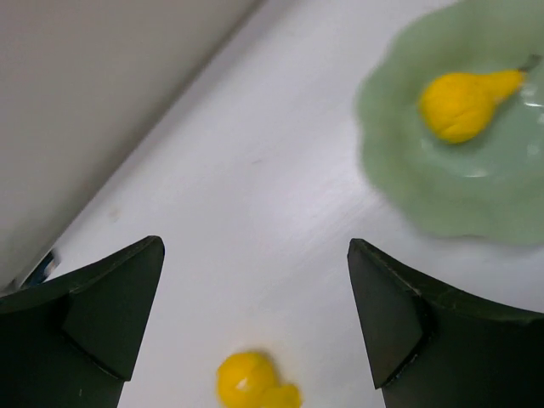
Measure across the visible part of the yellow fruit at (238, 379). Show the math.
Physical span ≈ 7.3 cm
Edge pixels: (217, 379), (278, 379)
Apparent span = 278 − 217 = 61 px
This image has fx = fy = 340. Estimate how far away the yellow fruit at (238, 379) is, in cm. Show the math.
Depth = focal length × physical span / apparent span = 340 × 7.3 / 61 = 40.7 cm
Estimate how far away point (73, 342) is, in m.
0.084
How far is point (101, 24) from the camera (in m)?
0.364
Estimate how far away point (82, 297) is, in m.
0.088
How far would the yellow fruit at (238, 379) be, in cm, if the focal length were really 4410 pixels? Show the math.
Depth = focal length × physical span / apparent span = 4410 × 7.3 / 61 = 527.8 cm
